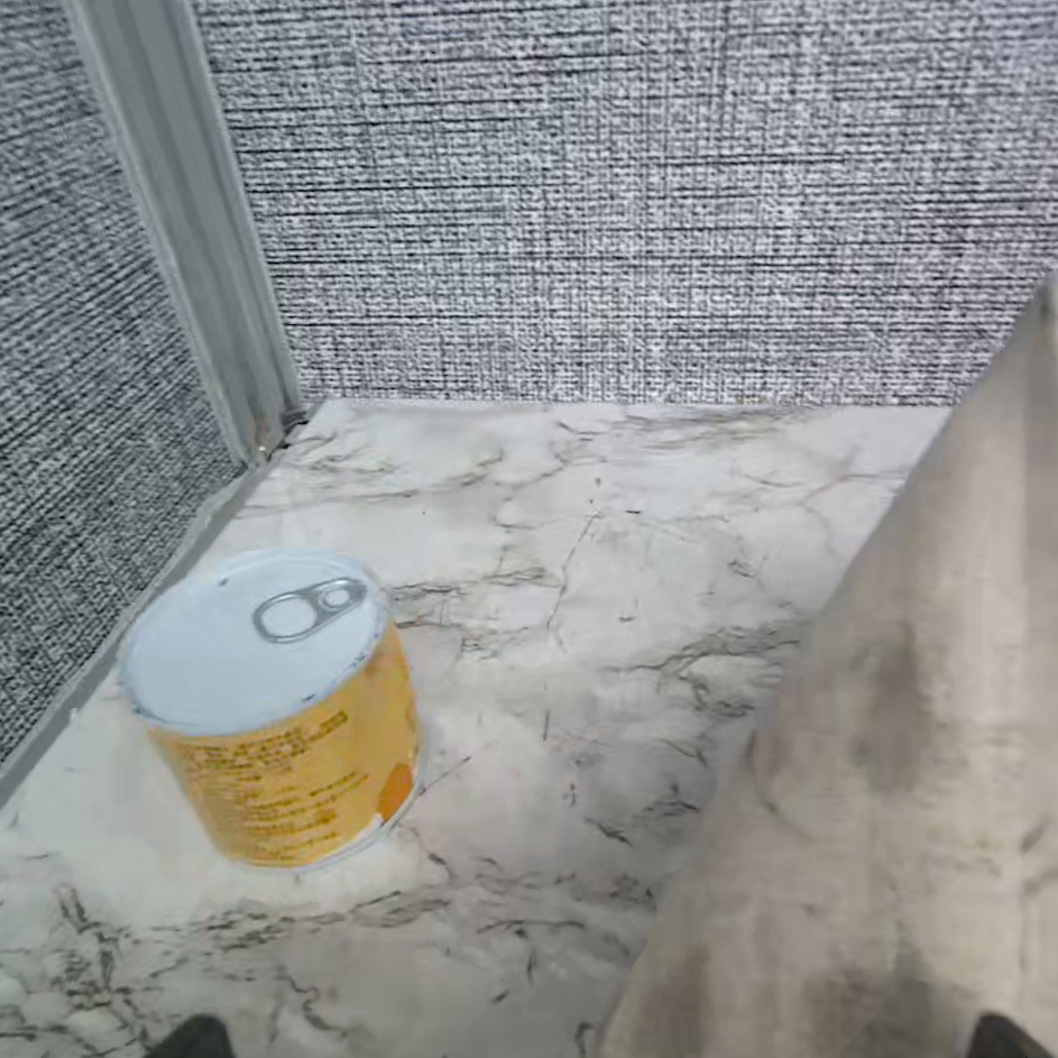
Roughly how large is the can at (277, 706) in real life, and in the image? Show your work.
Physical size ≈ 9.0 cm
Edge pixels: (224, 563), (334, 856)
Size in the image = √((334 - 224)² + (856 - 563)²) = 313 px
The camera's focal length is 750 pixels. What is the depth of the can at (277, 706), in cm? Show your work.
Depth = focal length · physical size / size in the image = 750 · 9.0 / 313 = 21.6 cm
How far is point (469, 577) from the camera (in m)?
0.325
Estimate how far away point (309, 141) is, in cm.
40.4
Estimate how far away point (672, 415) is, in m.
0.420
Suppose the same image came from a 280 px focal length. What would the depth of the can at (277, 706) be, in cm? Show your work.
Depth = focal length · physical size / size in the image = 280 · 9.0 / 313 = 8.1 cm
